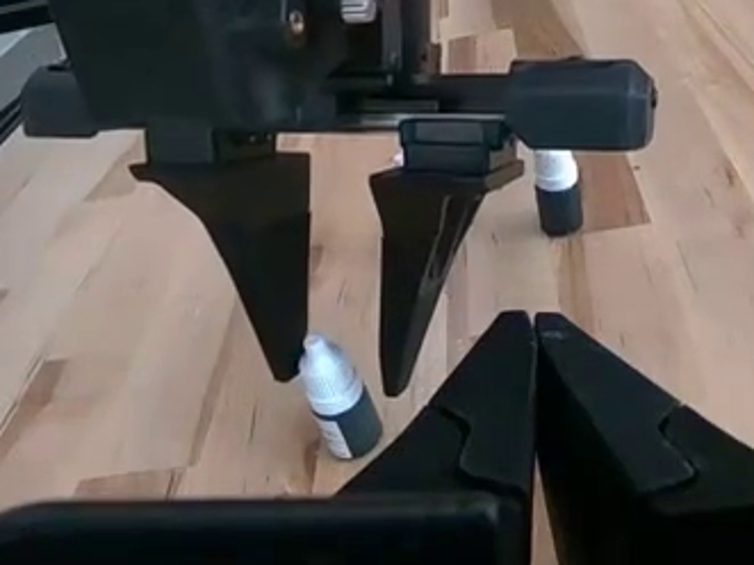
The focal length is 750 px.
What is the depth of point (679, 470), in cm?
6.2
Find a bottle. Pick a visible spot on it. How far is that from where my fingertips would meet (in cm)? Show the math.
Where the fingertips would meet: pixel (527, 341), depth ≈ 10.9 cm
Bottle: pixel (342, 404), depth ≈ 23.4 cm
Forward = object depth - fingertip depth = 23.4 - 10.9 = 12.5 cm
Right of the fingertips ≈ -4.6 cm
Down from the fingertips ≈ 4.1 cm
Total distance = √(forward² + right² + down²) = √(12.5² + (-4.6)² + 4.1²) = 13.9 cm
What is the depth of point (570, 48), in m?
0.463
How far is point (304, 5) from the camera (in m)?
0.149
